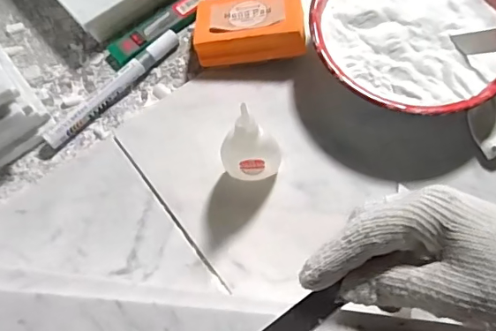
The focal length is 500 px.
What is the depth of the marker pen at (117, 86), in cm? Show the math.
Edges: (39, 154), (177, 35)
Real span parallel to the image plane ≈ 16.1 cm
Span in the image = √((177 - 39)² + (154 - 35)²) = 182 px
Distance from the camera = focal length × real span / span in the image = 500 × 16.1 / 182 = 44.2 cm
